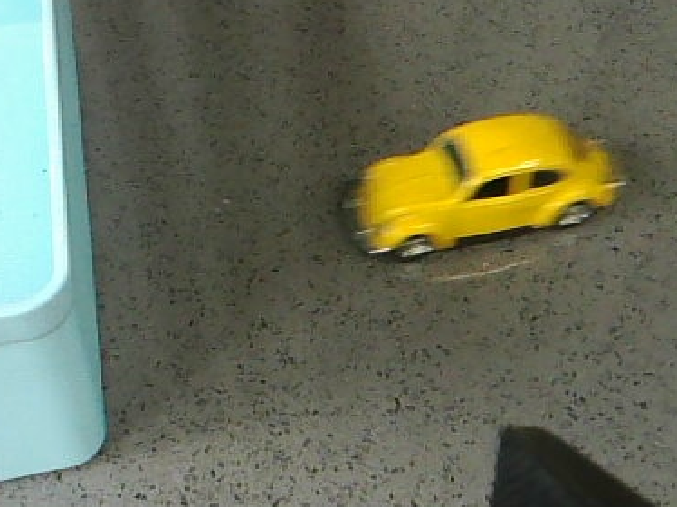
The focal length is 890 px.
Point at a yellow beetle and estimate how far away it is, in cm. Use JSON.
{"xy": [511, 172], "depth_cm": 35.1}
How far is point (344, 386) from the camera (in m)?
0.342
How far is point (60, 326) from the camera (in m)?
0.256
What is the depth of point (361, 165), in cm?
42.2
